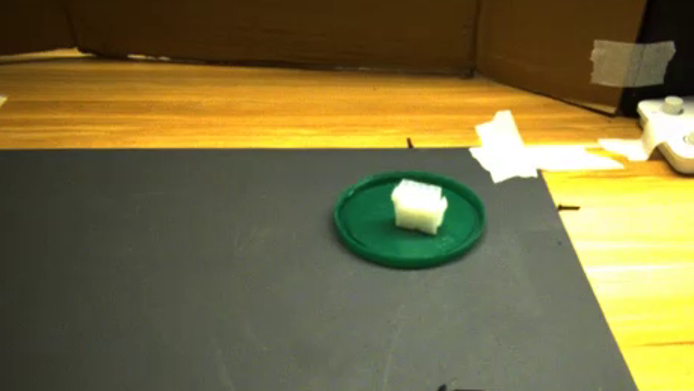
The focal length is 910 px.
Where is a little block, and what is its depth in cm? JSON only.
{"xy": [417, 204], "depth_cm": 53.5}
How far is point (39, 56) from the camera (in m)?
0.73
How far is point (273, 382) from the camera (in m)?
0.43
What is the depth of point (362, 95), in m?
0.71
